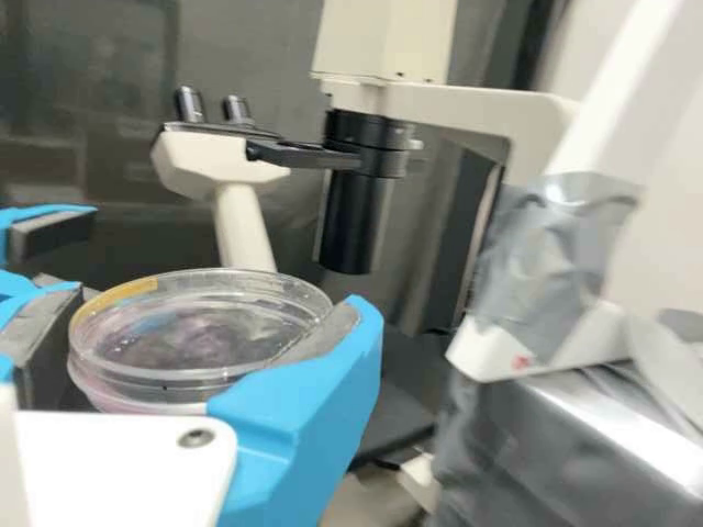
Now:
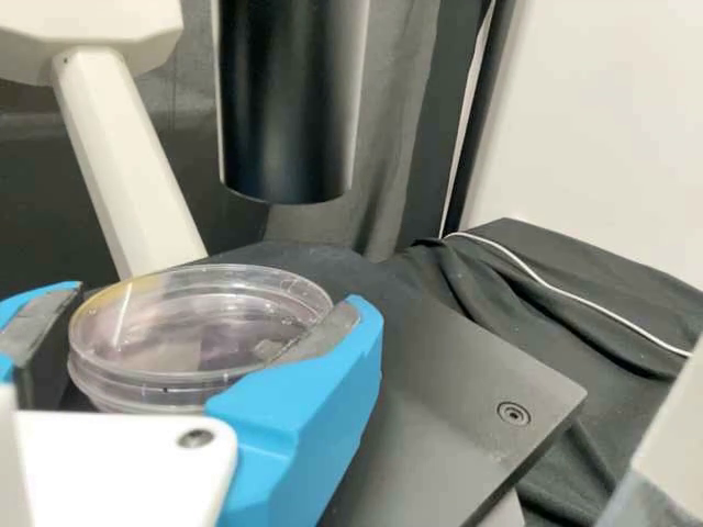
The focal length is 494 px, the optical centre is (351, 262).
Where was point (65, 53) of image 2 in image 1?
[224, 186]
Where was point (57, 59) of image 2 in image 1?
[218, 189]
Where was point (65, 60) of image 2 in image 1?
[223, 190]
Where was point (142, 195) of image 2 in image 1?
[256, 268]
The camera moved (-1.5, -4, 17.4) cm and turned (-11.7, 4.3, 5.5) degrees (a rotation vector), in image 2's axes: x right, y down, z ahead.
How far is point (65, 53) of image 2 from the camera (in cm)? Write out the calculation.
Same point in image 1: (224, 186)
Lens distortion: small
Without the rotation = (224, 186) rotated by (11.7, -4.3, -5.5) degrees = (163, 90)
Shift in x = 163 − 65 = 98 px
Pixels from centre = 163 − 351 = -188 px
Depth = (focal length × move right − pixels from centre × move ahead) ÷ shift = (494 × (-1.5) − (-188) × 17.4) ÷ 98 = (-741 − (-3271.2)) ÷ 98 = 2530.2 ÷ 98 = 25.8 cm
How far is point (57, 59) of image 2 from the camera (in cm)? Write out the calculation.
Same point in image 1: (218, 189)
Lens distortion: small
Without the rotation = (218, 189) rotated by (11.7, -4.3, -5.5) degrees = (157, 94)
Shift in x = 157 − 57 = 100 px
Pixels from centre = 157 − 351 = -194 px
Depth = (focal length × move right − pixels from centre × move ahead) ÷ shift = (494 × (-1.5) − (-194) × 17.4) ÷ 100 = (-741 − (-3375.6)) ÷ 100 = 2634.6 ÷ 100 = 26.3 cm
